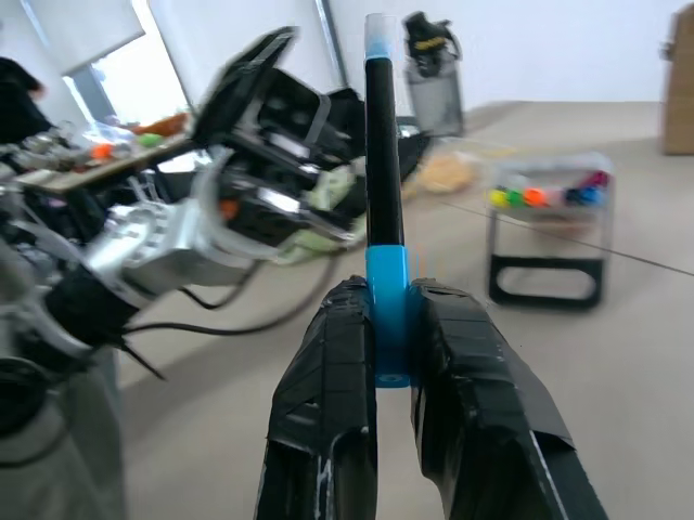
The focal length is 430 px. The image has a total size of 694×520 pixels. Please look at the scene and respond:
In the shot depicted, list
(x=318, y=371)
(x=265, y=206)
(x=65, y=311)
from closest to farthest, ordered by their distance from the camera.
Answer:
1. (x=318, y=371)
2. (x=265, y=206)
3. (x=65, y=311)

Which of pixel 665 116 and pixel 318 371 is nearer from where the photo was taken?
pixel 318 371

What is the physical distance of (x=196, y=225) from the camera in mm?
266

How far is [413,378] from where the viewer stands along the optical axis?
81 millimetres

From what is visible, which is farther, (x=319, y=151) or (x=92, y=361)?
(x=92, y=361)

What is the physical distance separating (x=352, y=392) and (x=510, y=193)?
26.1cm

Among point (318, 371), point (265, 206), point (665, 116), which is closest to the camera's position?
point (318, 371)

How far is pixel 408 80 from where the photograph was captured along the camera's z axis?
2.223 ft

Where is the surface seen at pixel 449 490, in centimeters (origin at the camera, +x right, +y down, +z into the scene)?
(1.6, 3.6, 6.5)

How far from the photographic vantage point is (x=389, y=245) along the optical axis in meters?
0.097

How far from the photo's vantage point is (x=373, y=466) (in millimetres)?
60

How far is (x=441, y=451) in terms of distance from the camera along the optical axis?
66 mm

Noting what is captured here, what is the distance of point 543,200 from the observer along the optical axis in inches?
10.79

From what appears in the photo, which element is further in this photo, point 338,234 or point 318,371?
point 338,234

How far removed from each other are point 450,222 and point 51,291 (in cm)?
34.8

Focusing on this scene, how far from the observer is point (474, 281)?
339 mm

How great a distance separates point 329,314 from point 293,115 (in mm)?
191

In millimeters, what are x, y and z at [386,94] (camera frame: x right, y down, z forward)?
(11, -43, 113)

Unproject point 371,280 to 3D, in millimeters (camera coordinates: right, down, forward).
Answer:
(6, 5, 93)

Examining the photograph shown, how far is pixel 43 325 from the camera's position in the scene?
274mm

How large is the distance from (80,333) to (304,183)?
0.611 ft

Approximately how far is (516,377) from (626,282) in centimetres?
28.6

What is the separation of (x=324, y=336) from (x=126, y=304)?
0.255 meters
